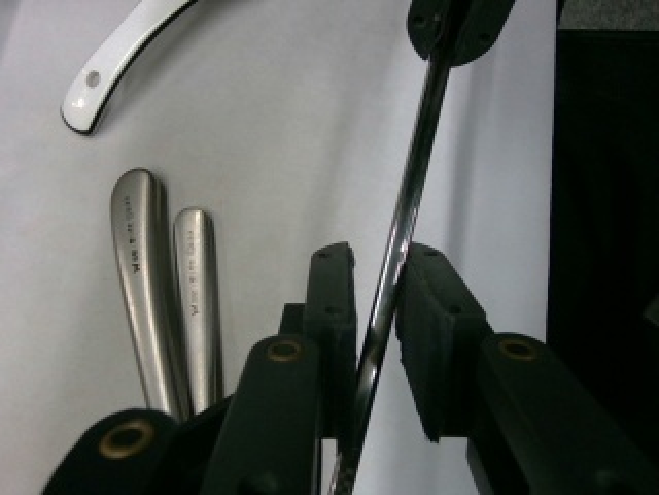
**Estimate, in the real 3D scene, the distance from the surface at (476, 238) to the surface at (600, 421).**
10.0 cm

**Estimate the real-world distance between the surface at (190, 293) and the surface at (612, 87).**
28.2 cm

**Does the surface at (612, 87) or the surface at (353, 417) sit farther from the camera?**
the surface at (612, 87)

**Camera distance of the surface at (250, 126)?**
16.8 cm

